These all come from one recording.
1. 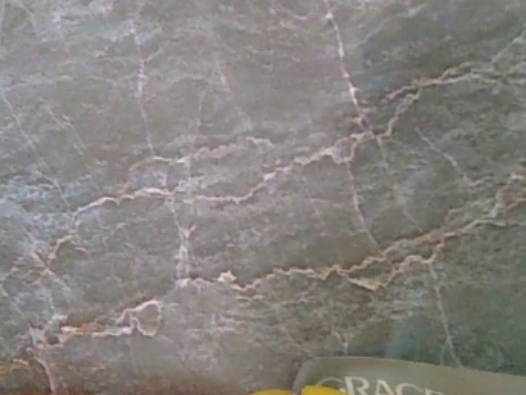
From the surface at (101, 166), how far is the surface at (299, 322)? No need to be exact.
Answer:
From the surface at (101, 166) to the surface at (299, 322) it is 40 mm.
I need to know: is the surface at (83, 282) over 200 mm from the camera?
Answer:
nope
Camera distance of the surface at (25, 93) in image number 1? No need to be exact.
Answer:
The depth of the surface at (25, 93) in image number 1 is 100 mm.
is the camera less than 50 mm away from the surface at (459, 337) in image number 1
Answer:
nope
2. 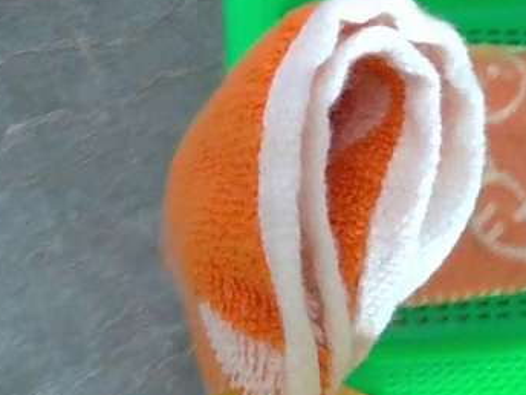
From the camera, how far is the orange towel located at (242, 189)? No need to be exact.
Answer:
The orange towel located at (242, 189) appears at a camera distance of 75 mm.
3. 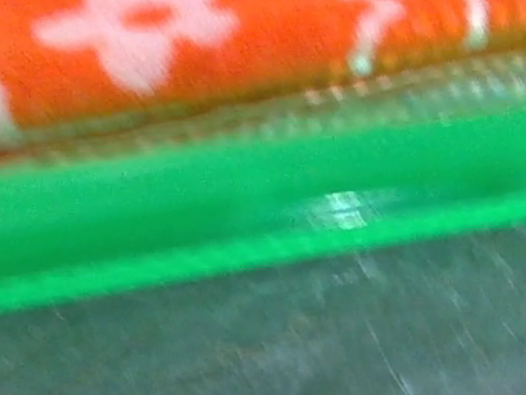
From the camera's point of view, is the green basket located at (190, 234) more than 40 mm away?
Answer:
yep
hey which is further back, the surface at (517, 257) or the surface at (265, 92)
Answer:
Ranking the surface at (517, 257) and the surface at (265, 92) by depth, the farther comes out as the surface at (517, 257).
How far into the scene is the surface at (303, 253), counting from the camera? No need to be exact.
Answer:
The surface at (303, 253) lies at roughly 188 mm from the camera.
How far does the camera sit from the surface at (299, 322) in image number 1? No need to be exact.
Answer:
The z-distance from the camera to the surface at (299, 322) in image number 1 is 93 mm.
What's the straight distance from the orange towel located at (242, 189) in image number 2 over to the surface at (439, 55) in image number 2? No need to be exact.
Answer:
The distance separating the orange towel located at (242, 189) in image number 2 and the surface at (439, 55) in image number 2 is roughly 35 mm.
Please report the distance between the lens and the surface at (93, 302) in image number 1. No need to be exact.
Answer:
The estimated depth of the surface at (93, 302) in image number 1 from the camera is 104 mm.
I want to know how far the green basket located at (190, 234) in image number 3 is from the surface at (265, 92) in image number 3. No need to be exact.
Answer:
The estimated distance from the surface at (265, 92) in image number 3 to the green basket located at (190, 234) in image number 3 is 76 mm.
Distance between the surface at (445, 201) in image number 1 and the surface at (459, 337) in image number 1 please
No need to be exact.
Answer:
The straight-line distance between the surface at (445, 201) in image number 1 and the surface at (459, 337) in image number 1 is 21 mm.
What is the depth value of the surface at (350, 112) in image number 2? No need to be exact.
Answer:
From where the picture was taken, the surface at (350, 112) in image number 2 is about 88 mm away.
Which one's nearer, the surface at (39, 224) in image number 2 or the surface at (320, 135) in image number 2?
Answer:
Between the surface at (39, 224) in image number 2 and the surface at (320, 135) in image number 2, the one closer to the camera is the surface at (320, 135) in image number 2.
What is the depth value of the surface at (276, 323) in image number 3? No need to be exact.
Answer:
The surface at (276, 323) in image number 3 sits 177 mm from the camera.
